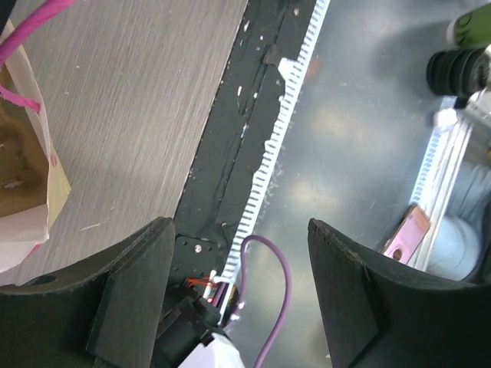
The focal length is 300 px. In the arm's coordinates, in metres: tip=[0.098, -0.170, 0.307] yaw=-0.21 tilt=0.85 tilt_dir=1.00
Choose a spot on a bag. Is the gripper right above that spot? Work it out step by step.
Bag: at (34, 187)
Going straight down, the gripper lands at: (162, 179)
Gap right in the image ≈ -0.149 m
Gap up in the image ≈ -0.004 m
Image right, in the arm's axes = (cos(yaw), sin(yaw)) = (cos(-0.21), sin(-0.21)) = (0.978, -0.208)
Image up, in the arm's axes = (-sin(yaw), cos(yaw)) = (0.208, 0.978)
Move = gap right × image right + gap up × image up = -0.149 × (0.978, -0.208) + (-0.004) × (0.208, 0.978) = (-0.147, 0.027) m
Goal = tip + move = (0.098, -0.170) + (-0.147, 0.027) = (-0.049, -0.143) m
Length of the move = √((-0.147)² + 0.027²) = 0.149 m
Lined up (within 0.02 m)? 0.149 ≥ 0.02, so no
